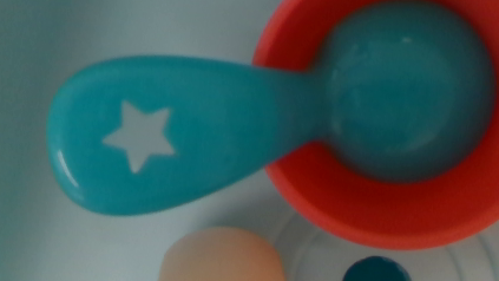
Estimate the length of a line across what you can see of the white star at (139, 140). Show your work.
Actual span ≈ 1.0 cm
Endpoints: (133, 173), (144, 113)
Apparent span = √((144 - 133)² + (173 - 113)²) = 61 px
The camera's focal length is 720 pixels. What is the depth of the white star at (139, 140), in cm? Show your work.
Depth = focal length · actual span / apparent span = 720 · 1.0 / 61 = 11.8 cm
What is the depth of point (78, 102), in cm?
12.2
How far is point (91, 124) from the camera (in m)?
0.12
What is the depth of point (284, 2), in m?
0.14
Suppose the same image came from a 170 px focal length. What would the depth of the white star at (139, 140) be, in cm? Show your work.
Depth = focal length · actual span / apparent span = 170 · 1.0 / 61 = 2.8 cm
